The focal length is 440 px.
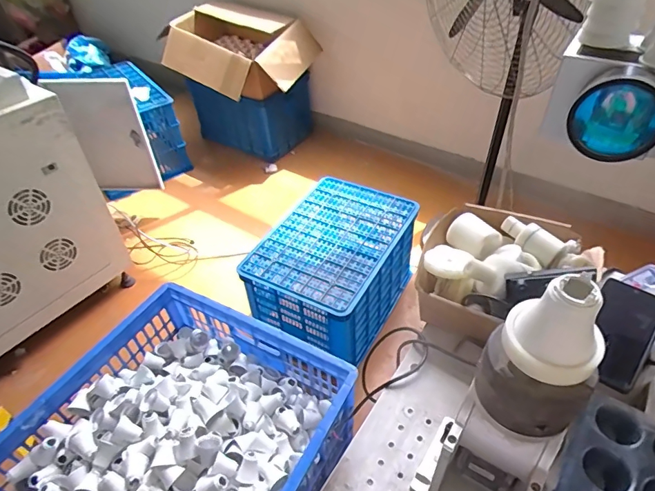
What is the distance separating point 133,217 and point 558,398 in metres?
2.041

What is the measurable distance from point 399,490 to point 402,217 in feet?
3.894

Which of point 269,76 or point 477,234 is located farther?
point 269,76

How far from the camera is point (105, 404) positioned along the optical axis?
3.500 ft

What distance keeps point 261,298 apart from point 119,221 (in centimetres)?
91.1

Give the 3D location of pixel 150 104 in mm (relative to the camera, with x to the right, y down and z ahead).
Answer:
(-902, -717, 2279)

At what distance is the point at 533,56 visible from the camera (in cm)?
135.0

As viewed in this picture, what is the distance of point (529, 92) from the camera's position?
1430mm

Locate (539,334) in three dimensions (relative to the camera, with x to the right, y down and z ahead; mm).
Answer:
(139, 59, 283)

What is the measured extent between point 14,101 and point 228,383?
1012 millimetres

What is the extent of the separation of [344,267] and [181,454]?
0.701 metres

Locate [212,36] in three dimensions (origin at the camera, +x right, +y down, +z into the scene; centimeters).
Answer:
(-67.0, -121.6, 262.3)

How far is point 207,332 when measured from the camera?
132.1 cm

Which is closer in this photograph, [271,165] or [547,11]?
[547,11]

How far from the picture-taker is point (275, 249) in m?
1.472

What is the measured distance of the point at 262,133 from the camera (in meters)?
2.490

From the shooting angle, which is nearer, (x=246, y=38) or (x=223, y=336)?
(x=223, y=336)

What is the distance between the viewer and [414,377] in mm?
571

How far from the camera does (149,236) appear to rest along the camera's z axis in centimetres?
207.2

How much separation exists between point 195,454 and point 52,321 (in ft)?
3.541

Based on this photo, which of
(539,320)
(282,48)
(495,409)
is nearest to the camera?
(539,320)

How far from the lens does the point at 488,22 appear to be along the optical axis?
131.9 cm

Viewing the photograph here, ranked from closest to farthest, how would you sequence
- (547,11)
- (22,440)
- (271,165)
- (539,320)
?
(539,320) < (22,440) < (547,11) < (271,165)
